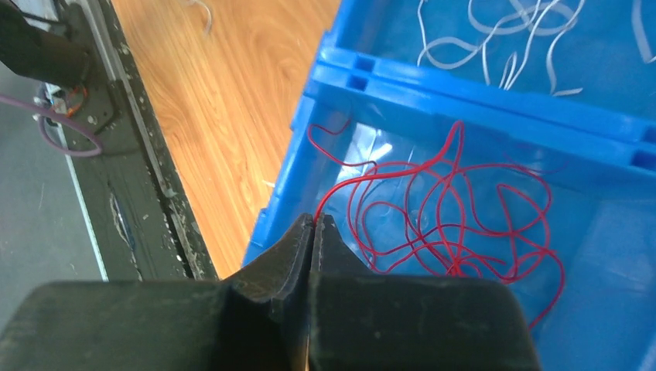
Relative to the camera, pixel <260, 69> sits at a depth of 13.7 inches.
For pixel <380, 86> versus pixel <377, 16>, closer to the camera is pixel <380, 86>.
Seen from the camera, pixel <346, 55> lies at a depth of 7.5 inches.
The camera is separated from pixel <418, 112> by 7.0 inches.
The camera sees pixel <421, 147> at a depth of 10.8 inches.
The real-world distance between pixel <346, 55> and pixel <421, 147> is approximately 4.5 inches.
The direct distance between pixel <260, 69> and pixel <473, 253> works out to 10.6 inches.
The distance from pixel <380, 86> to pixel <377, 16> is 5.4 inches.
